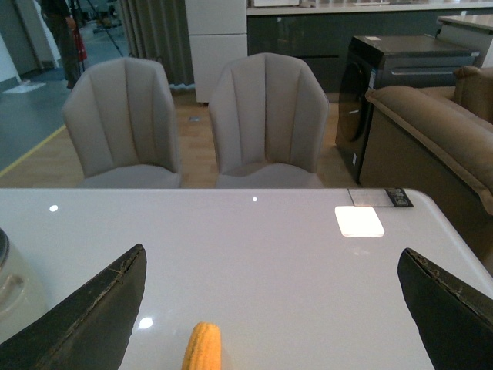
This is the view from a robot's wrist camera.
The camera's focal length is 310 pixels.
- delta to the corn (gripper frame): left 60 millimeters, down 280 millimeters, forward 137 millimeters
